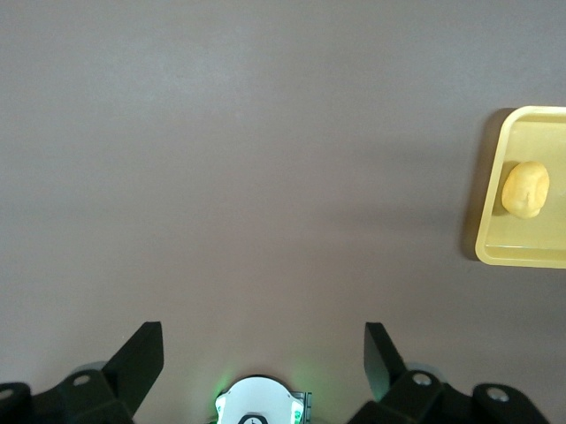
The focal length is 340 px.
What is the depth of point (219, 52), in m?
0.530
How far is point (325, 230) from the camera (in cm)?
60.4
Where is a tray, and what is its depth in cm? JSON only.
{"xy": [531, 255], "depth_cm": 58.2}
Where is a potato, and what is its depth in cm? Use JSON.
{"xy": [527, 189], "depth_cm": 52.6}
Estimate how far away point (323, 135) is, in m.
0.557
